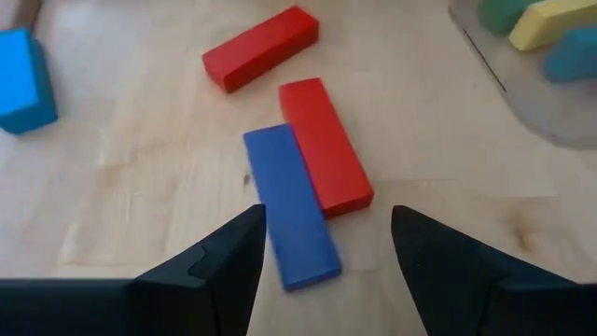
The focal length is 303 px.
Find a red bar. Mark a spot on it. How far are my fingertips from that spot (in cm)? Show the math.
Where the fingertips would meet: at (329, 224), depth ≈ 11.0 cm
Red bar: at (325, 143), depth ≈ 14.6 cm
Forward = object depth - fingertip depth = 14.6 - 11.0 = 3.6 cm
Right of the fingertips ≈ 0.2 cm
Down from the fingertips ≈ -3.2 cm
Distance = sqrt(forward^2 + right^2 + down^2) = sqrt(3.6^2 + 0.2^2 + (-3.2)^2) = 4.8 cm
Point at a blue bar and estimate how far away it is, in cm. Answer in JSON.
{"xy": [291, 207], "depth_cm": 13.2}
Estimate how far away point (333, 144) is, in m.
0.146
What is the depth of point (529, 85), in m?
0.183
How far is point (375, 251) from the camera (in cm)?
13.4
